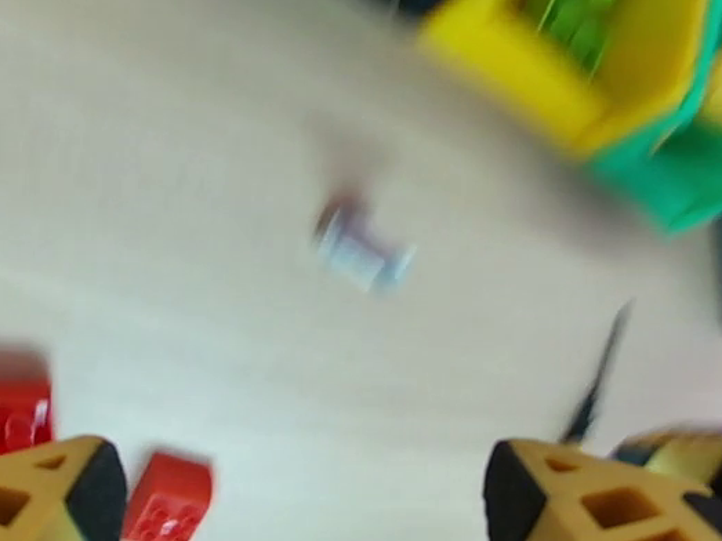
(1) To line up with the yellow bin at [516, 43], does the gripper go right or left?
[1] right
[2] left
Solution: 1
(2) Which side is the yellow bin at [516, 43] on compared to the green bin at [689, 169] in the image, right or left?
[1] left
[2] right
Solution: 1
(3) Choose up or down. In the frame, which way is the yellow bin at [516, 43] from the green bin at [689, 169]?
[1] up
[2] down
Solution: 1
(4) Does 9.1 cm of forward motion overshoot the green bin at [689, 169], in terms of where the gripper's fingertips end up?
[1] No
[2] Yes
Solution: 1
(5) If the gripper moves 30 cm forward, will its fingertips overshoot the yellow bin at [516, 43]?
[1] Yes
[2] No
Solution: 1
